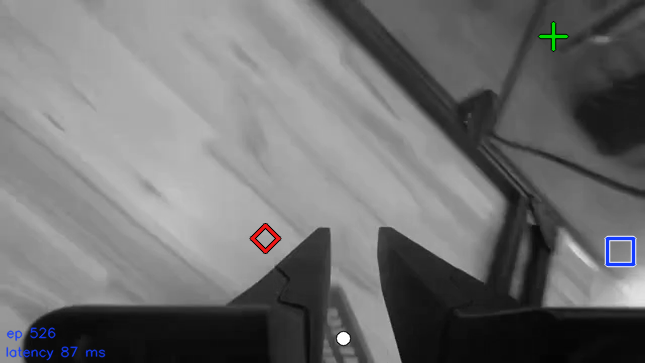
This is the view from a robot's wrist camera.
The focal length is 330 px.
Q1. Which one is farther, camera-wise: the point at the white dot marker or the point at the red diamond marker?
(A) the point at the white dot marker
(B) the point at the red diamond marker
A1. (B) the point at the red diamond marker

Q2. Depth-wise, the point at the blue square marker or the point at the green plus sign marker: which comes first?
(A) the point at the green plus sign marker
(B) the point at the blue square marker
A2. (B) the point at the blue square marker

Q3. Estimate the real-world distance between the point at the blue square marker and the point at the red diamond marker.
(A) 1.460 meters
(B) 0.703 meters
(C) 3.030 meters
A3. (C) 3.030 meters

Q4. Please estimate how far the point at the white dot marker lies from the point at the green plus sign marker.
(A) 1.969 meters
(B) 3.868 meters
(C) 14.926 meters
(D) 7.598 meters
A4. (B) 3.868 meters

